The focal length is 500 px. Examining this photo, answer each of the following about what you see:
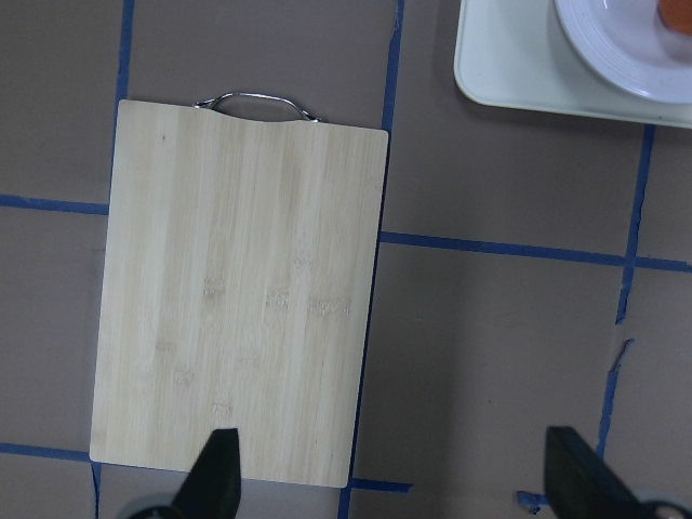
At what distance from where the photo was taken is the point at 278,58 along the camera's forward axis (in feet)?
1.486

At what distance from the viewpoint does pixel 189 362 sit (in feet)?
1.517

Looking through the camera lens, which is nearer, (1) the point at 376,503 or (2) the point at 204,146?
(2) the point at 204,146

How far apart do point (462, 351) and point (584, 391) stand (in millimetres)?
123

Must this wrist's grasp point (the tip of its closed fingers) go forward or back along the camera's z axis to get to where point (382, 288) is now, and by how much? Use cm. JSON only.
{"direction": "forward", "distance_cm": 31.1}

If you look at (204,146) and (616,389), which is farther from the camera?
(616,389)

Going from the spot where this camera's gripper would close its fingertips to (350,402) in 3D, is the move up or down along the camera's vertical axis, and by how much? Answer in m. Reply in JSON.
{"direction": "down", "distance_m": 0.074}

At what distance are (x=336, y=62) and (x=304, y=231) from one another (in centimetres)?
15.6

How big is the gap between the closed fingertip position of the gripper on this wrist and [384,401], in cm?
32.9

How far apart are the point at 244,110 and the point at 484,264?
262mm

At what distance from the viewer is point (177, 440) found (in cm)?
46.8

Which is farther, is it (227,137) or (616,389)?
(616,389)

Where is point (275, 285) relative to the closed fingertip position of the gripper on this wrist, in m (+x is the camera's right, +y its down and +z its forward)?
(-0.080, -0.035, 0.296)

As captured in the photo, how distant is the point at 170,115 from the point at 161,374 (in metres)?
0.236

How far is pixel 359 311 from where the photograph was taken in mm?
460

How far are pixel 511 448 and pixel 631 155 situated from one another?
29.8 centimetres

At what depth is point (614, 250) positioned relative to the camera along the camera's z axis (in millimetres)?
469

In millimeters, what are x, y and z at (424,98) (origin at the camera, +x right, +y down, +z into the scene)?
(69, -148, 457)

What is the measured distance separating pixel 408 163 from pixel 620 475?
36.4 centimetres

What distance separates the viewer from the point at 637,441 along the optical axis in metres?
0.482

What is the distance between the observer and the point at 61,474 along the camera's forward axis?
0.483 meters

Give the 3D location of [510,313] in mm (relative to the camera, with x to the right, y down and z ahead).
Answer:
(153, 48, 472)

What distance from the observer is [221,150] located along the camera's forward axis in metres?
0.447

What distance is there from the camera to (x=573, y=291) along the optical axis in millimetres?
471

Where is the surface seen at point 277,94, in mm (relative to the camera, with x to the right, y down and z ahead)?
(-65, -152, 455)
